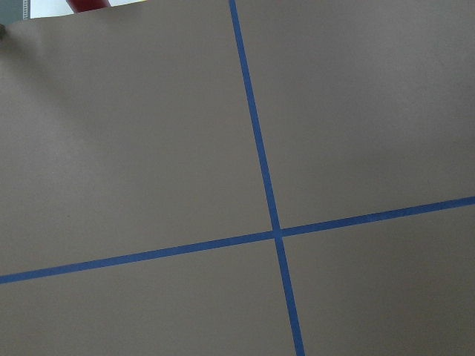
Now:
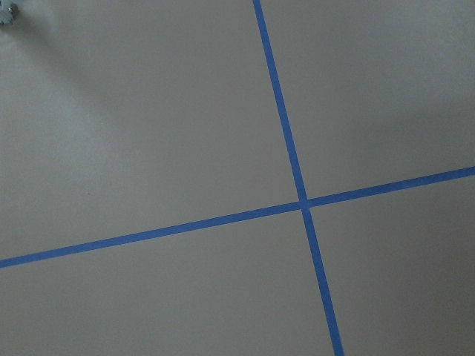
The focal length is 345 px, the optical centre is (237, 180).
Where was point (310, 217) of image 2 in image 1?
[282, 246]
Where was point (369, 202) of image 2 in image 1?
[337, 234]
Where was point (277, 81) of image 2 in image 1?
[255, 115]
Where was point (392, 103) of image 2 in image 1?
[361, 142]
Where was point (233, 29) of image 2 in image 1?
[216, 64]
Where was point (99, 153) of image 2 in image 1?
[80, 177]
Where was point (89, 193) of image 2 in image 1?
[68, 215]
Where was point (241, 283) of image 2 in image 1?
[215, 309]
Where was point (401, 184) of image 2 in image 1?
[366, 218]
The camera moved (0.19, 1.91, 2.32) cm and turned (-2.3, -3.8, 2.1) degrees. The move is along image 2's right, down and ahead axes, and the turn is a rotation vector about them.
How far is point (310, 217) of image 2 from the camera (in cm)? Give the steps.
Match in image 1: (282, 246)
Lens distortion: small
With the camera's turn undone = (282, 246) rotated by (2.3, 3.8, -2.1) degrees = (307, 230)
Shift in y = 230 − 217 = 13 px
Pixels from centre = 230 − 180 = 50 px
Depth = (focal length × move down − pixels from centre × move ahead) / shift = (345 × 1.91 − 50 × 2.32) / 13 = (658.95 − 116) / 13 = 542.95 / 13 = 41.8 cm
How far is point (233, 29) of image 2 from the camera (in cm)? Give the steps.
Match in image 1: (216, 64)
Lens distortion: small
With the camera's turn undone = (216, 64) rotated by (2.3, 3.8, -2.1) degrees = (234, 49)
Shift in y = 49 − 29 = 20 px
Pixels from centre = 49 − 180 = -131 px
Depth = (focal length × move down − pixels from centre × move ahead) / shift = (345 × 1.91 − (-131) × 2.32) / 20 = (658.95 − (-303.92)) / 20 = 962.87 / 20 = 48.1 cm
